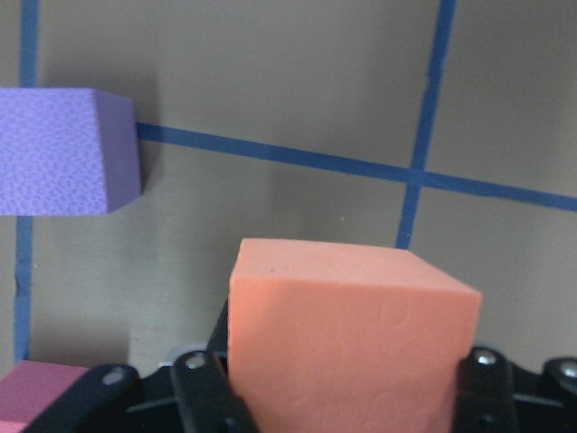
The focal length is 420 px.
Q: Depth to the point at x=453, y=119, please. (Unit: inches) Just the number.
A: 10.6
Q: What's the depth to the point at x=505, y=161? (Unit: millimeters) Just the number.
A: 276
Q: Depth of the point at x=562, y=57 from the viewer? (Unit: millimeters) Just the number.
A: 266
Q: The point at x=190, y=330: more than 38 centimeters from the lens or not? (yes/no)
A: no
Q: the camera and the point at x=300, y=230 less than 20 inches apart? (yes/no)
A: yes
